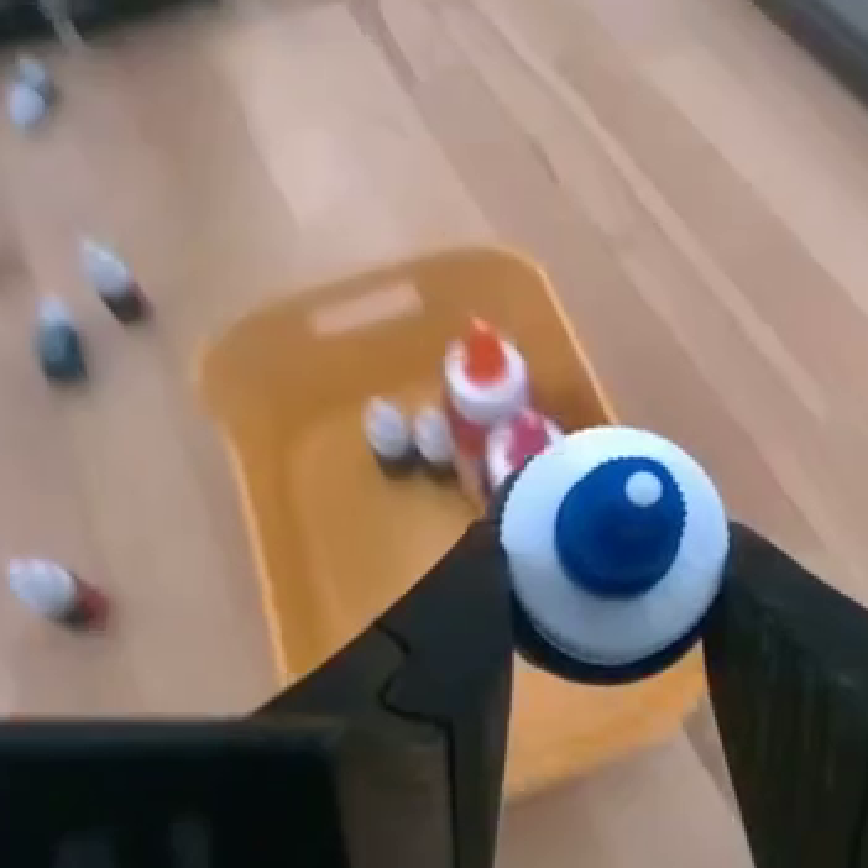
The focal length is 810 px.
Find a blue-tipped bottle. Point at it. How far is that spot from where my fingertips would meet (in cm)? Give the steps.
Where the fingertips would meet: pixel (603, 585), depth ≈ 10.9 cm
Blue-tipped bottle: pixel (609, 510), depth ≈ 8.5 cm
Forward = object depth − fingertip depth = 8.5 − 10.9 = -2.4 cm
Right of the fingertips ≈ -0.2 cm
Down from the fingertips ≈ -1.2 cm
Total distance = √(forward² + right² + down²) = √((-2.4)² + (-0.2)² + (-1.2)²) = 2.7 cm
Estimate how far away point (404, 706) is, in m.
0.061
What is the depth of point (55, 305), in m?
0.402
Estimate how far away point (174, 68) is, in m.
0.515
